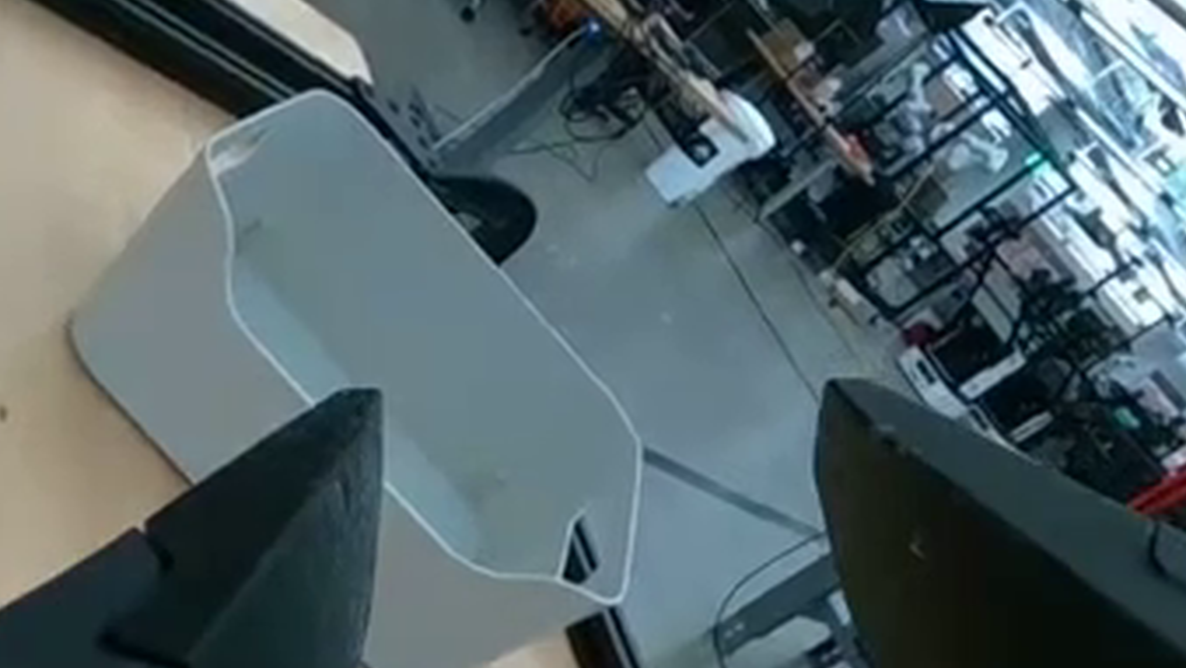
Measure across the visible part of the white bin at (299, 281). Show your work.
True size ≈ 18.3 cm
Opposite edges: (172, 186), (573, 621)
Apparent size = √((573 - 172)² + (621 - 186)²) = 592 px
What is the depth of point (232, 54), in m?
0.555
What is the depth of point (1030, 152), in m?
4.426
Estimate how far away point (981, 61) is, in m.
4.508
